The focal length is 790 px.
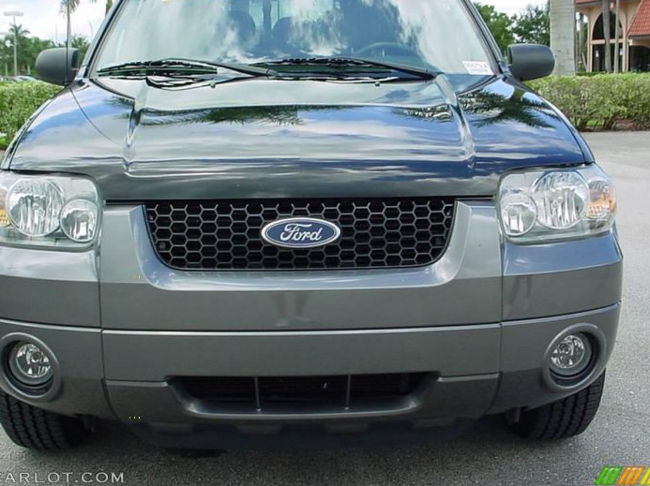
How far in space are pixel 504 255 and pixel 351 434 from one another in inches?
26.6

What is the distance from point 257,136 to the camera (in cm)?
232

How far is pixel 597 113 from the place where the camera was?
1611cm

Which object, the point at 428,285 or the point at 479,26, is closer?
the point at 428,285

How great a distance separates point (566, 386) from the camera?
2390mm

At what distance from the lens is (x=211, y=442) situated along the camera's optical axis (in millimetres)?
2324

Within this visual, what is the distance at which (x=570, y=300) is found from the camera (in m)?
2.27

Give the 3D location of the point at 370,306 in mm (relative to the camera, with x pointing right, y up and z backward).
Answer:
(120, -171, -2130)

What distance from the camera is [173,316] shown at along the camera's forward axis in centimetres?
212

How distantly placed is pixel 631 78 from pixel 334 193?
1577cm

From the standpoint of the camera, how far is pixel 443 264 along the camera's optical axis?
220 centimetres

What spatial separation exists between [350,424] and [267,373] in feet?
0.97

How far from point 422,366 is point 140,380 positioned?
30.3 inches

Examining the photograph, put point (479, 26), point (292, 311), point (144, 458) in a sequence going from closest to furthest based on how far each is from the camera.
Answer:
point (292, 311), point (144, 458), point (479, 26)

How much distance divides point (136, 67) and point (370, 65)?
37.1 inches

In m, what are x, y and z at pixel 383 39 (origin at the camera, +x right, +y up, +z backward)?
(0.25, 0.88, -3.44)

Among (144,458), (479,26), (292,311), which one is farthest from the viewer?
(479,26)

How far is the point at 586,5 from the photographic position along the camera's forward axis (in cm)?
5279

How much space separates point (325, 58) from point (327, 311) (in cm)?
144

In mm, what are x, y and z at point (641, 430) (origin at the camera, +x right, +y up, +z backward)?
(1227, -728, -3109)

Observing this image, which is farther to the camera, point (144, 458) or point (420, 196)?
point (144, 458)

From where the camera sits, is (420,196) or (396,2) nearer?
(420,196)

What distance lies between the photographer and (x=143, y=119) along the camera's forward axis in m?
2.47
